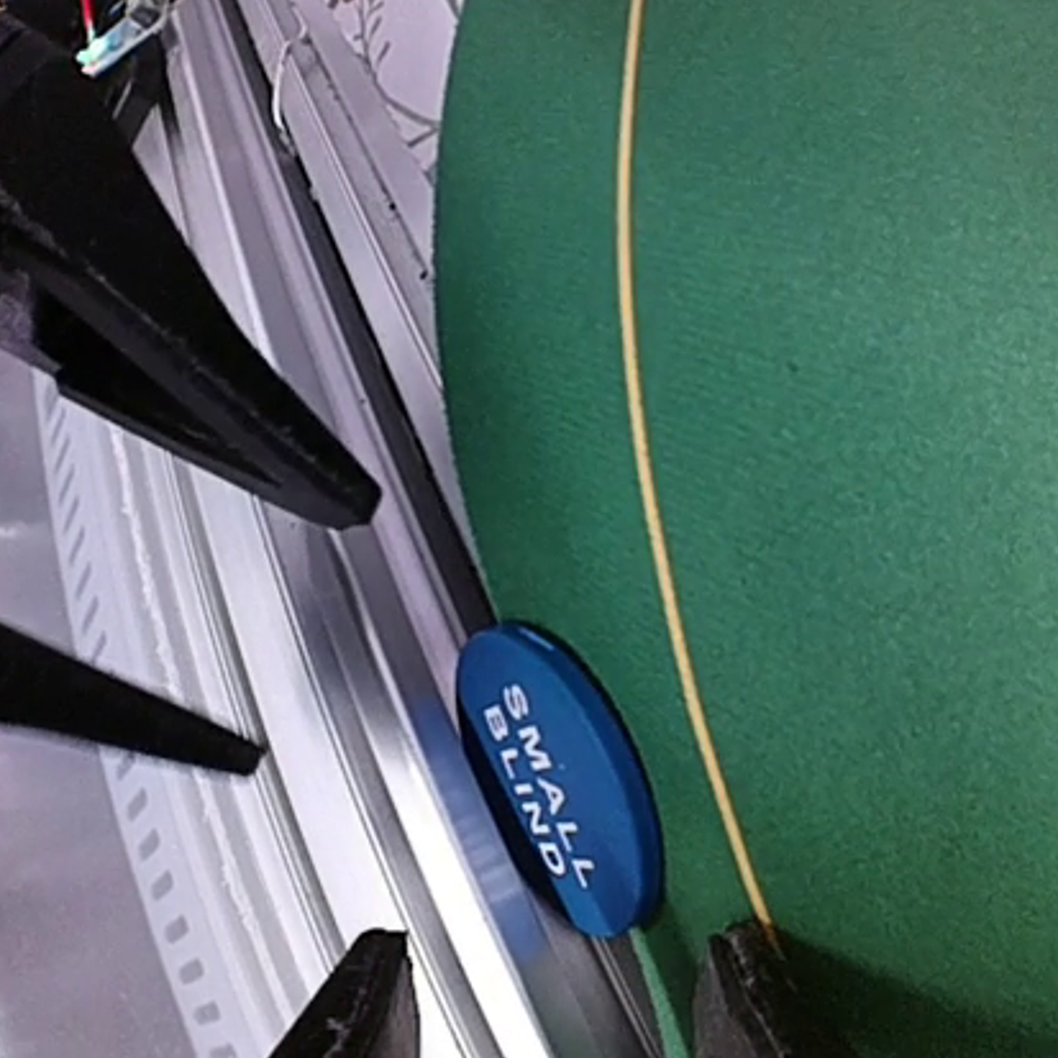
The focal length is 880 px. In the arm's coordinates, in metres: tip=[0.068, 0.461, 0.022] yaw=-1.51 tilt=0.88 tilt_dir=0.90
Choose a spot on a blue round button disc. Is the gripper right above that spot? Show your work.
Blue round button disc: at (549, 746)
Going straight down, the gripper lands at: (624, 932)
Gap right in the picture ≈ -0.011 m
Gap up in the picture ≈ 0.024 m
Picture right, in the arm's axes = (cos(yaw), sin(yaw)) = (cos(-1.51), sin(-1.51)) = (0.061, -0.998)
Picture up, in the arm's axes = (-sin(yaw), cos(yaw)) = (0.998, 0.061)
Move = gap right × picture right + gap up × picture up = -0.011 × (0.061, -0.998) + 0.024 × (0.998, 0.061) = (0.023, 0.012) m
Target = tip + move = (0.068, 0.461) + (0.023, 0.012) = (0.091, 0.473) m
Length of the move = √(0.023² + 0.012²) = 0.026 m
Lined up (within 0.02 m)? 0.026 ≥ 0.02, so no
